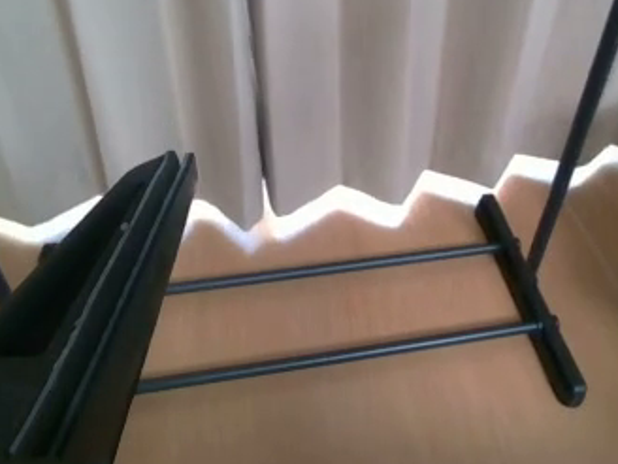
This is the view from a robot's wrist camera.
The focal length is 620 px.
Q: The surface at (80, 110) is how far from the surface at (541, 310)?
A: 76.7cm
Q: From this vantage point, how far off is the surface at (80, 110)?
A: 94.5cm
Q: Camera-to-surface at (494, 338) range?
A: 95.3cm
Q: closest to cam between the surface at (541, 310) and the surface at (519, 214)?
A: the surface at (541, 310)
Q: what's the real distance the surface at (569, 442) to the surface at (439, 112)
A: 57.3cm
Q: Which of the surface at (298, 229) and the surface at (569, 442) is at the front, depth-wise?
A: the surface at (569, 442)
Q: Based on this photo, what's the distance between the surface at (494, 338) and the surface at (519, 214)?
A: 29.2cm
